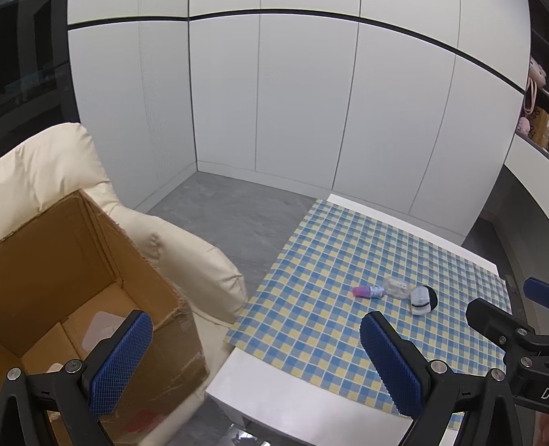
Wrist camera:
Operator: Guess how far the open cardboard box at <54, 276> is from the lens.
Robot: Looks like 11in.
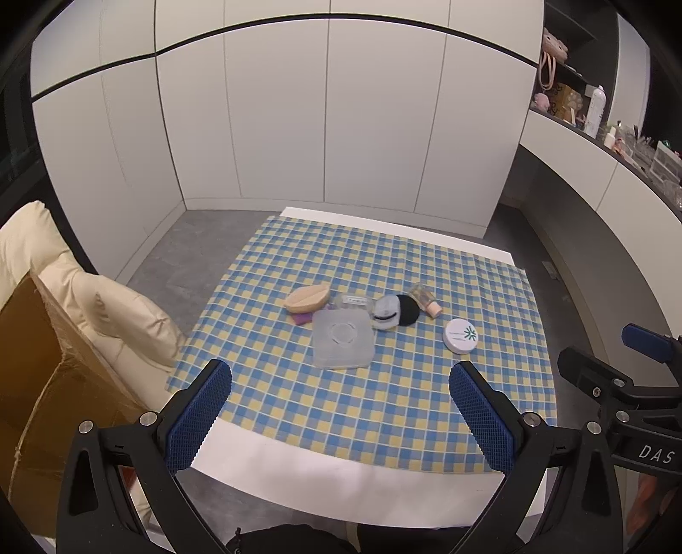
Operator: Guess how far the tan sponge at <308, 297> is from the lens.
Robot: Looks like 14in.
